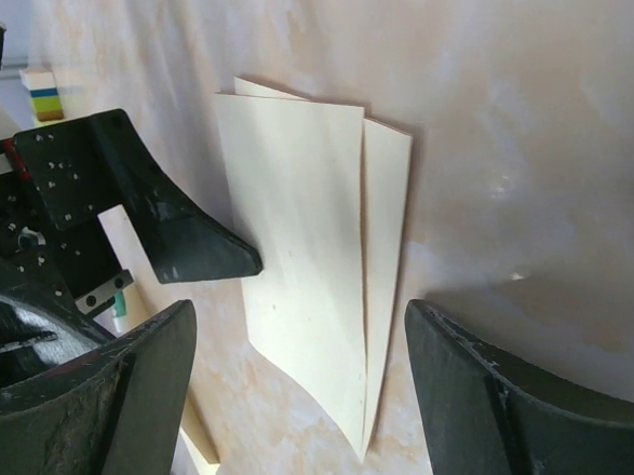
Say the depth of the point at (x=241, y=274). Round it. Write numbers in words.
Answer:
Twenty-four centimetres
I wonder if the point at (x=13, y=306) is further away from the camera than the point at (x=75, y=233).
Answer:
No
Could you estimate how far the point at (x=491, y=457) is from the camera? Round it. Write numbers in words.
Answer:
Eight centimetres
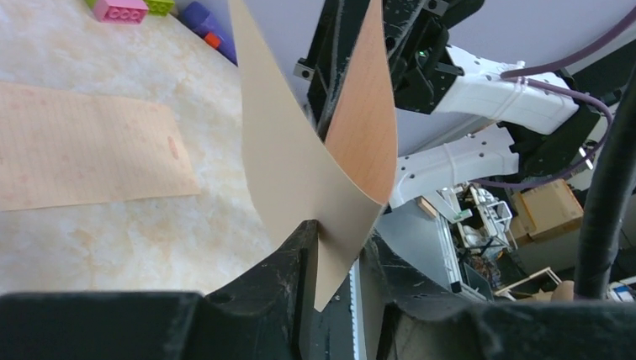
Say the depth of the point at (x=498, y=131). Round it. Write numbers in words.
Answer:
Fifty centimetres
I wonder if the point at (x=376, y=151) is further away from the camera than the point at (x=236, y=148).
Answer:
No
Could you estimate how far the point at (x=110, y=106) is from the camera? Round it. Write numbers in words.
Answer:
Forty-six centimetres
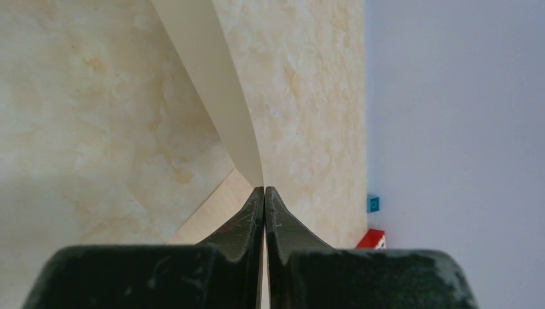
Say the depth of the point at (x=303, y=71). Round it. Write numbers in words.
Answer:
Forty centimetres
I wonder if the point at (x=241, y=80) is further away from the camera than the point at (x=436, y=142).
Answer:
No
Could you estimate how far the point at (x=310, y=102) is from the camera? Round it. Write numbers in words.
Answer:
Forty-two centimetres
